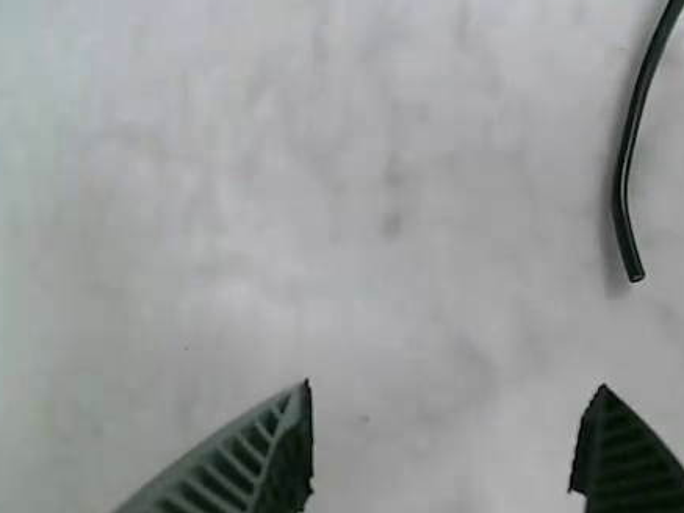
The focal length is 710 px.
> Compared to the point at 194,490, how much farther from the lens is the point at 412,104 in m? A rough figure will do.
0.07 metres.
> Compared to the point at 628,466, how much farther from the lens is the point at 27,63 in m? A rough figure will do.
0.08 metres.
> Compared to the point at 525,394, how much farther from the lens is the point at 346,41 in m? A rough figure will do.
0.02 metres.
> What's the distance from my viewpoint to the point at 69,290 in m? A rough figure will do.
0.17 metres.
